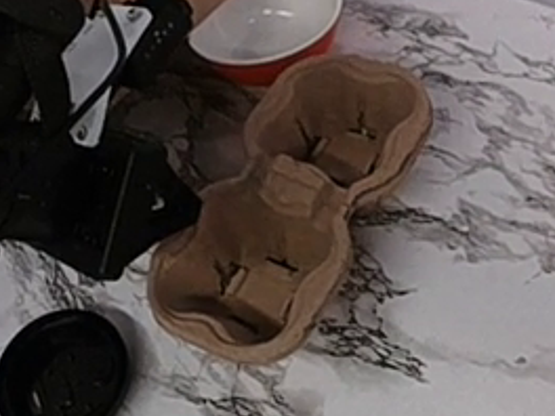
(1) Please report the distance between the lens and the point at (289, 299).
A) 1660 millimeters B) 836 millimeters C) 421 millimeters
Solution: C
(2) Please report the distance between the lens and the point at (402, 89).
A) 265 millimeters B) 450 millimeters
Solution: B
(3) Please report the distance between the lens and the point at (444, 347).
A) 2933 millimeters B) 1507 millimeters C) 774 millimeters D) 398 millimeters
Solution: D
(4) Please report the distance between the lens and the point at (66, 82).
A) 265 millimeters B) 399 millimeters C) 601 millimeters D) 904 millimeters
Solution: A
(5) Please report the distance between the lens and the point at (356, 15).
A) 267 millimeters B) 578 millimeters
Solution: B
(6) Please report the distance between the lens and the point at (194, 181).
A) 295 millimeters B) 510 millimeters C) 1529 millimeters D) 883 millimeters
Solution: B
